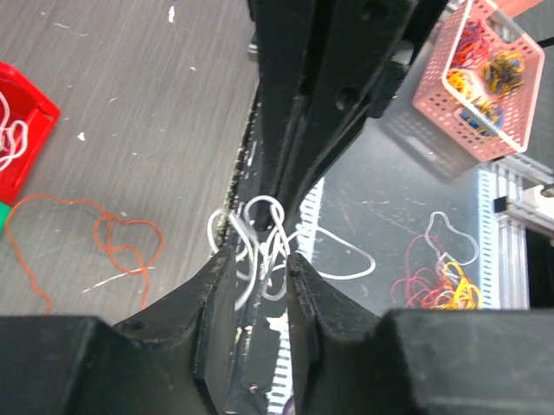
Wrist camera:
Straight-line distance, the surface at (317, 24) to the surface at (338, 169): 475 mm.
The 3D distance between the surface at (15, 194) and the surface at (214, 289) comes to 366 mm.
Of the surface at (349, 263) and the surface at (317, 24), the camera is closer to the surface at (317, 24).
The direct distance between the surface at (349, 263) and the surface at (123, 308) works out to 313 mm.
The estimated depth of the surface at (15, 194) from the camera is 367 mm.
Looking through the camera, the surface at (123, 308) is about 412 mm away.
From the lens, the surface at (461, 264) is about 651 mm away.
